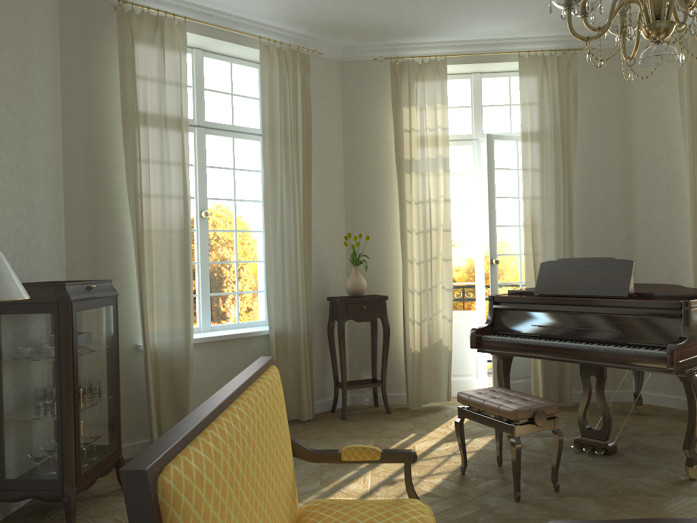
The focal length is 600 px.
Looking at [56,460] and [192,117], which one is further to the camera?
[192,117]

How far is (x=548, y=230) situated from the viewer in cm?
584

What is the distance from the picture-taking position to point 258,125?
5.84 meters

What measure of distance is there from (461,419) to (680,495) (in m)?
1.35

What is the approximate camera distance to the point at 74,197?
173 inches

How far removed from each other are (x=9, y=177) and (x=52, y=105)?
30.3 inches

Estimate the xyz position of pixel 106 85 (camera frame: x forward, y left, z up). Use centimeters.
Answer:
(457, 183, 133)

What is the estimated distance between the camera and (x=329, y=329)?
19.1 feet

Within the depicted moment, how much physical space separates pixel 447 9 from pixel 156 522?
5.02 meters

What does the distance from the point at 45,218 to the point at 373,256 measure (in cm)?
306

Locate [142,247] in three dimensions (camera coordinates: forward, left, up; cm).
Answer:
(450, 154, 10)

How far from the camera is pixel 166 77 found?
4.71 m

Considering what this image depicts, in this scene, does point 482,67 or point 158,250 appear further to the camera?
point 482,67

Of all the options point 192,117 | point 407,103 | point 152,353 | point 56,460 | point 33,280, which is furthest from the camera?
point 407,103

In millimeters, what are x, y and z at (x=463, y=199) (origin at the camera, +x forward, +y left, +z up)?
(6369, -1210, 657)

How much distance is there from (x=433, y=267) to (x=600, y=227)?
66.7 inches

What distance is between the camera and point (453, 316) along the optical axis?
6.36 m

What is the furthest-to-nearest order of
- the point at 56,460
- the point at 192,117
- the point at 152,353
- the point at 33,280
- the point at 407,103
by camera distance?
the point at 407,103, the point at 192,117, the point at 152,353, the point at 33,280, the point at 56,460

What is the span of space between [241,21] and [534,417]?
4.02 m

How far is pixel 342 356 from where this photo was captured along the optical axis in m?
5.56

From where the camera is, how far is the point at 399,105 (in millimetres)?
5953

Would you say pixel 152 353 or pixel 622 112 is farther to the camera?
pixel 622 112

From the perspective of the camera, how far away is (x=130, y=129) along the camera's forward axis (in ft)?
14.8
